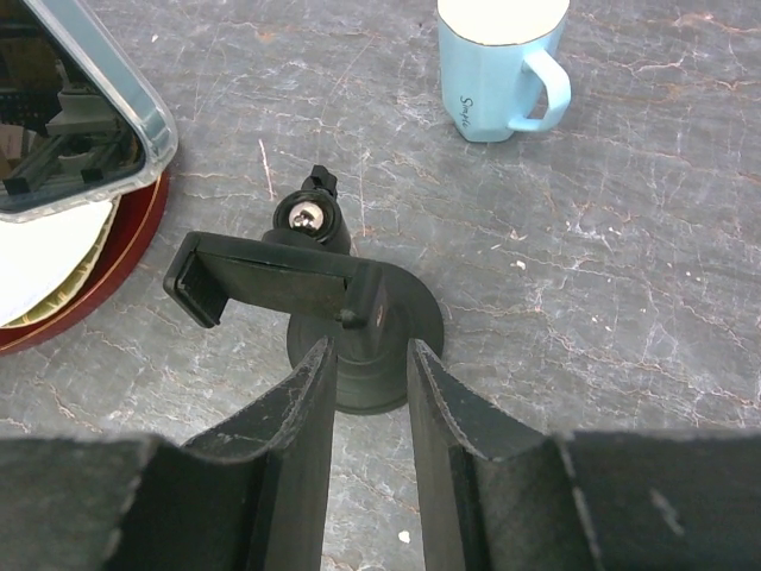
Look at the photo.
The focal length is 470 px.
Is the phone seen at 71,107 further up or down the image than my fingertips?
up
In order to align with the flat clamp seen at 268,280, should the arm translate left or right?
left
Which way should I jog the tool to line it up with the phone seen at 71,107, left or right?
left
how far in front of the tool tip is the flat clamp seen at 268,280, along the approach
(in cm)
2.7
